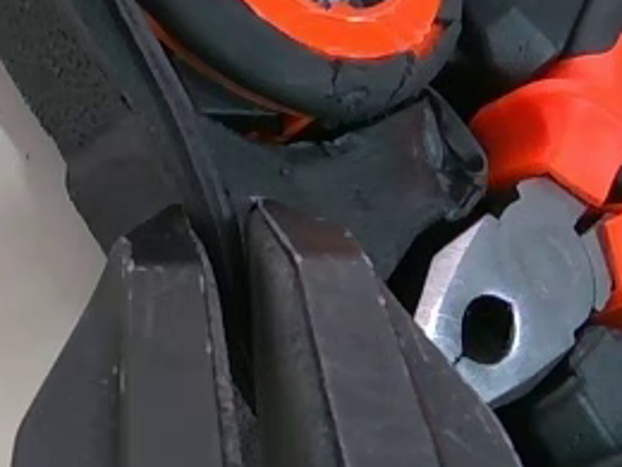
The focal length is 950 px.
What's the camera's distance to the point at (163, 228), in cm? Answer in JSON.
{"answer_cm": 9}
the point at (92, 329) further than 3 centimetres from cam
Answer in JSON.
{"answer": true}
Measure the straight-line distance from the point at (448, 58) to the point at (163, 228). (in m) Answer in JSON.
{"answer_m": 0.06}
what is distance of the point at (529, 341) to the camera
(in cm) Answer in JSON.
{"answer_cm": 13}
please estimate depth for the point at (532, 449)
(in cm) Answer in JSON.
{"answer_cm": 13}
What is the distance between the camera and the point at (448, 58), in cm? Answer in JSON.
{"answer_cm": 13}
